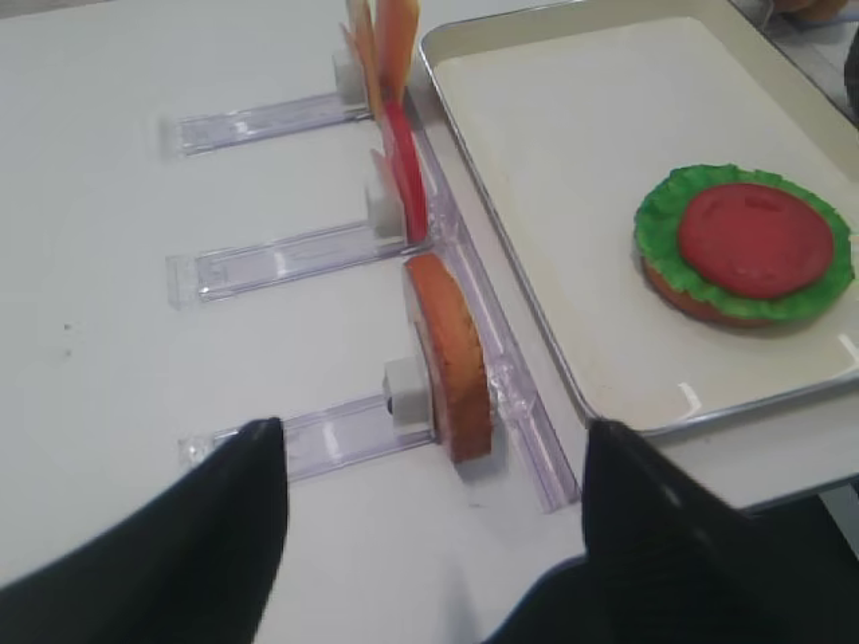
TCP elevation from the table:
20.2 cm
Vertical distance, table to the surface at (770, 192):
2.9 cm
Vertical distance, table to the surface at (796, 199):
2.8 cm
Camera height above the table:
31.7 cm
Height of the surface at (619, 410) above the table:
0.0 cm
